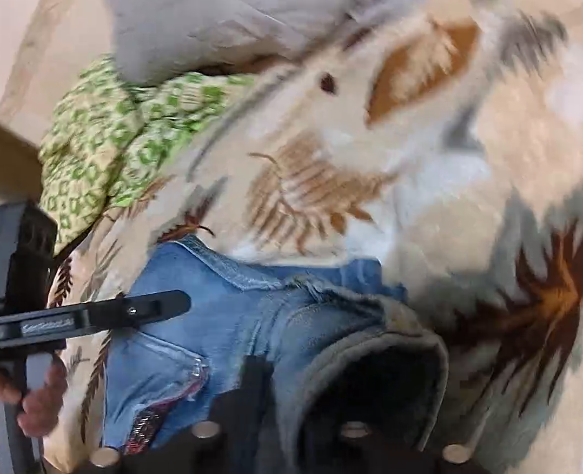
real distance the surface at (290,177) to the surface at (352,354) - 22.2 cm
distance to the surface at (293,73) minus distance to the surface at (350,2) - 6.7 cm
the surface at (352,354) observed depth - 9.5 cm
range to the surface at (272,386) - 10.4 cm
